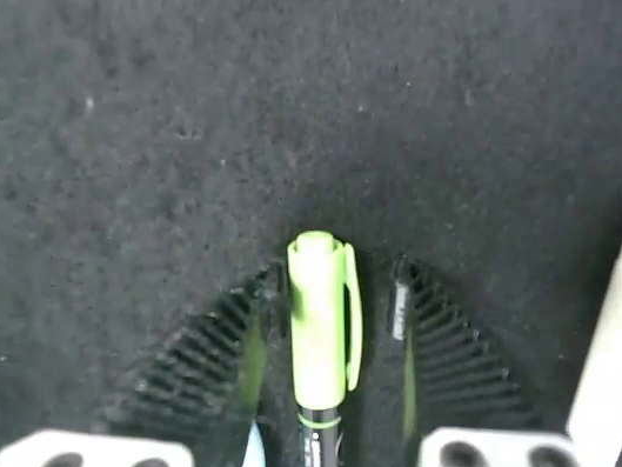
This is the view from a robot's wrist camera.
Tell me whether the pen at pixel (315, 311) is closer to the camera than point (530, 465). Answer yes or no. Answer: No
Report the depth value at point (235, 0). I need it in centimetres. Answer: 10.3 centimetres
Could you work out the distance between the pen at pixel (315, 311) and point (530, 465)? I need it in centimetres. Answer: 5.6 centimetres
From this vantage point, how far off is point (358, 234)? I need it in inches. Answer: 4.6 inches
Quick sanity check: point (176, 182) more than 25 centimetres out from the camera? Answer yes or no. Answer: No
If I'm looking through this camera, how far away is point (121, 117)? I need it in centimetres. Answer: 11.2 centimetres
